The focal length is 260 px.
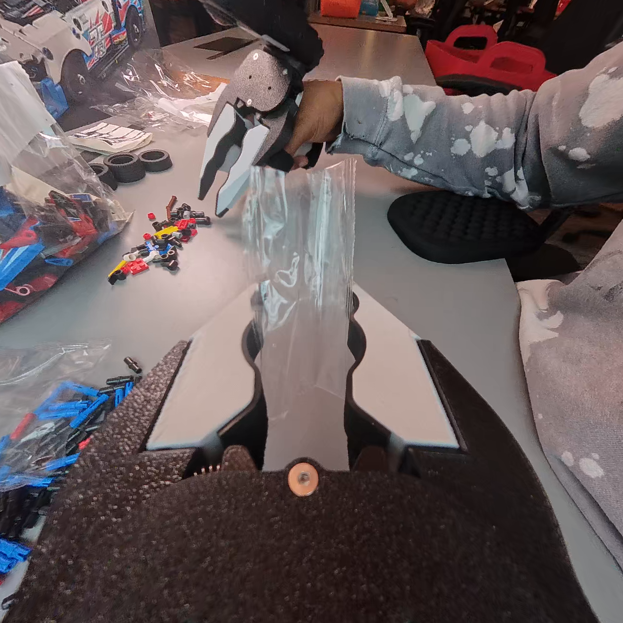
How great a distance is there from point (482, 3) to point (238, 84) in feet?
23.373

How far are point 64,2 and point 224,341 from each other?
2.084ft

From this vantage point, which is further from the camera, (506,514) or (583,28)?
(583,28)

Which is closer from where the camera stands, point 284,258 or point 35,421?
point 284,258

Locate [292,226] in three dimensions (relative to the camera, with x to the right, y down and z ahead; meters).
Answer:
(-0.008, -0.036, 0.113)

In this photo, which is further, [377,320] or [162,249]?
[162,249]

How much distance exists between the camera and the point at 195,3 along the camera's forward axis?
2.638m

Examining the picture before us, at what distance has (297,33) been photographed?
0.229 metres

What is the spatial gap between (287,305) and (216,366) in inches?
1.81

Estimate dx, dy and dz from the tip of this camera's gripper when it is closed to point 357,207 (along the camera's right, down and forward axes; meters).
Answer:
(0.062, -0.127, 0.203)

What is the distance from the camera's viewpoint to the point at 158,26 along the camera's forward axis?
247.6cm

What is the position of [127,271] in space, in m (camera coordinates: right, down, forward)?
(-0.179, -0.039, 0.255)

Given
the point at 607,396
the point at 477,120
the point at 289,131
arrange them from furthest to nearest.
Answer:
the point at 477,120 > the point at 289,131 > the point at 607,396

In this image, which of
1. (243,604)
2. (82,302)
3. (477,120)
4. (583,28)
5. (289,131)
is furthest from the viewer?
(583,28)

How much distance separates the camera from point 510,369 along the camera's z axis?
21.8 cm

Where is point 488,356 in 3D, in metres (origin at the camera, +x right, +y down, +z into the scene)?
(0.152, 0.039, 0.224)

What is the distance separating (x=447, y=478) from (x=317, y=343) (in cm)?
7.9

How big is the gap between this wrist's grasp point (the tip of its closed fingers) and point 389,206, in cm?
27.0

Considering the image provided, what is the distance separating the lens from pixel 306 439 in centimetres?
17.6

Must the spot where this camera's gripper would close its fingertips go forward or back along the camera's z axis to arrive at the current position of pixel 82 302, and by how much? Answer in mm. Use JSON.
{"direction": "forward", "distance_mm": 80}

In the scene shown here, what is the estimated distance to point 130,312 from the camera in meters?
0.229

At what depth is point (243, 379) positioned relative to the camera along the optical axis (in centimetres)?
7.8

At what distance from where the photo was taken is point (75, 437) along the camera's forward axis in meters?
0.164

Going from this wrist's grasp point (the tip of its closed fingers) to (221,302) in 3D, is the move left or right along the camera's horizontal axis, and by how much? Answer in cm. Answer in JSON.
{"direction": "left", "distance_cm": 8.4}

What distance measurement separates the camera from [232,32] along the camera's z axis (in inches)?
37.78

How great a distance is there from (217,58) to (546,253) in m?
0.900

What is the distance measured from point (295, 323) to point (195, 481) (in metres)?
0.078
